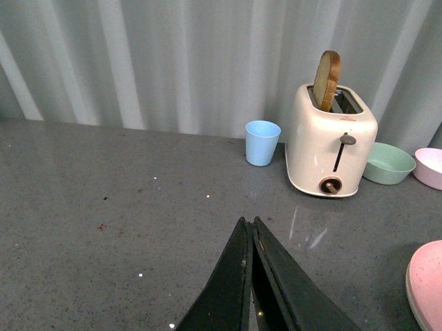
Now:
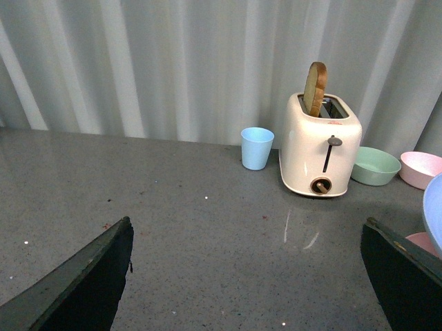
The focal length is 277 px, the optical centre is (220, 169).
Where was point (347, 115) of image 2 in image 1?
[361, 110]
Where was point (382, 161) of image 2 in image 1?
[395, 159]
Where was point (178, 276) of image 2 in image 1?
[177, 284]
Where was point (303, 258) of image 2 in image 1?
[311, 266]
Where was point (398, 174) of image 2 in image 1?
[412, 172]
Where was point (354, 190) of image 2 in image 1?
[365, 189]
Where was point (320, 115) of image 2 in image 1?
[331, 109]
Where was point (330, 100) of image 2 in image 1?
[342, 92]
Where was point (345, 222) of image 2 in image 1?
[355, 225]
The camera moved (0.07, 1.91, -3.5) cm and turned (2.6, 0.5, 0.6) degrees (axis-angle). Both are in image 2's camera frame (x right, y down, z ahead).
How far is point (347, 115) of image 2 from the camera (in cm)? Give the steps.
In image 1: (361, 110)
Lens distortion: small
Corrected for the turn = (361, 110) rotated by (-2.6, -0.5, -0.6) degrees = (356, 122)
Shift in x = 356 - 347 = 9 px, too small to triangulate
Depth by eye ≈ 55.8 cm
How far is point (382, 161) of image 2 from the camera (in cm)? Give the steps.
In image 1: (395, 159)
Lens distortion: small
Corrected for the turn = (395, 159) rotated by (-2.6, -0.5, -0.6) degrees = (391, 170)
Shift in x = 391 - 382 = 9 px, too small to triangulate
Depth by eye ≈ 70.0 cm
